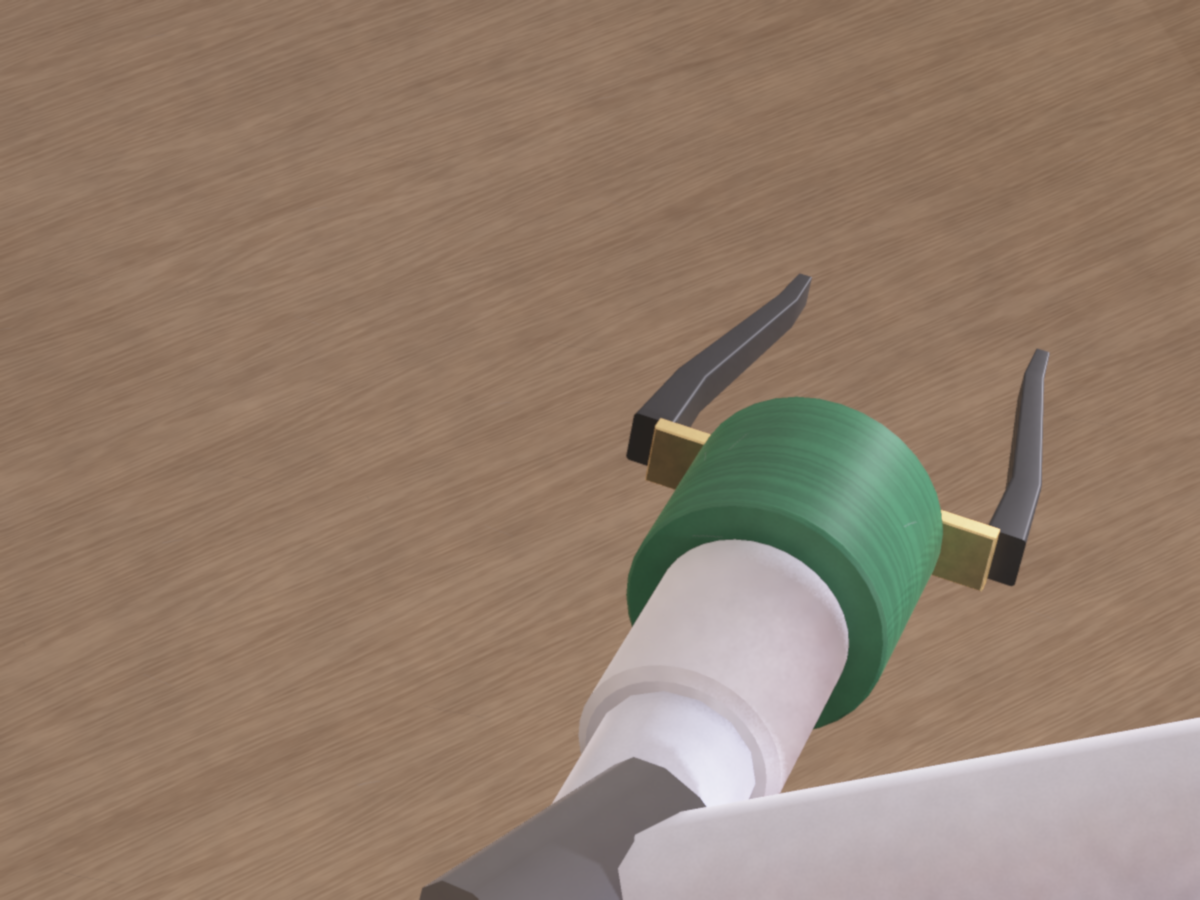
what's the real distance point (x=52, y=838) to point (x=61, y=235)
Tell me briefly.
About 27.2 inches.
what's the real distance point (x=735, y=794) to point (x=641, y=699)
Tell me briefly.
About 1.4 inches.
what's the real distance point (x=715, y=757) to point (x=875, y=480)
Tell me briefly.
About 4.8 inches.
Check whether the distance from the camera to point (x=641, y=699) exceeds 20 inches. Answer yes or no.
yes
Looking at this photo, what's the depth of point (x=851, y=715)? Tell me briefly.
Close to 104.1 inches.
